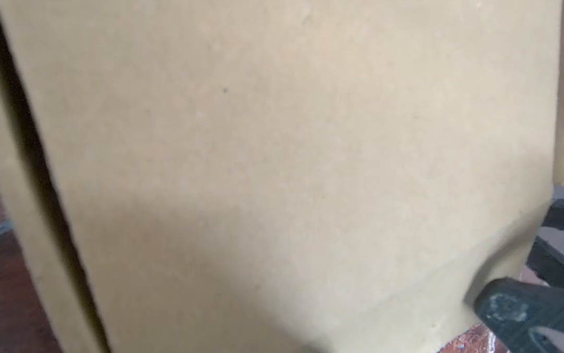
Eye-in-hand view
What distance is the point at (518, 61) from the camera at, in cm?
Depth: 11.2 cm.
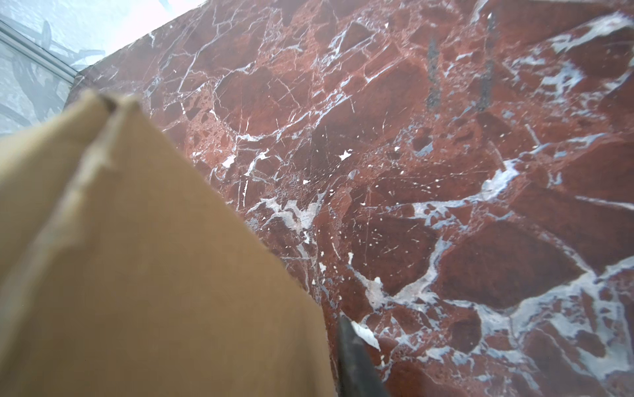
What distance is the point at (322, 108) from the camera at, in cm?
Depth: 26.9 cm.
